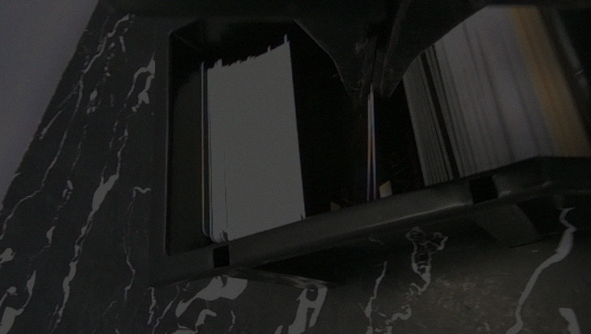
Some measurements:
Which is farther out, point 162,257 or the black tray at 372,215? point 162,257
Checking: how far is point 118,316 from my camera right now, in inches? 11.7
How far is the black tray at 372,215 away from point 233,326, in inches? 5.5
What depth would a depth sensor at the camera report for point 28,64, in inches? 16.5
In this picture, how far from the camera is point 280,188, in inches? 7.5
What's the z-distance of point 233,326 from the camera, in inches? 9.9
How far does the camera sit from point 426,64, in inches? 7.5
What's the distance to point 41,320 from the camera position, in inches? 13.1
